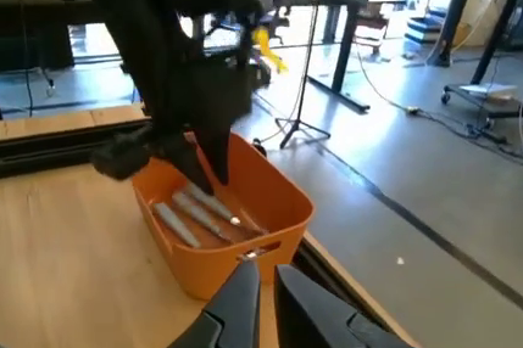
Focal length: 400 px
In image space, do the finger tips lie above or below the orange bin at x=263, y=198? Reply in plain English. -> In the frame, the finger tips are below the orange bin at x=263, y=198.
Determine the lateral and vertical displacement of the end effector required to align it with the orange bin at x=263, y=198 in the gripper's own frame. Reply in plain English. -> You'd move 0.7 inches to the right and 3.6 inches down.
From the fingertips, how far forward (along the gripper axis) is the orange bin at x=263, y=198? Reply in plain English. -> 13.1 inches more.
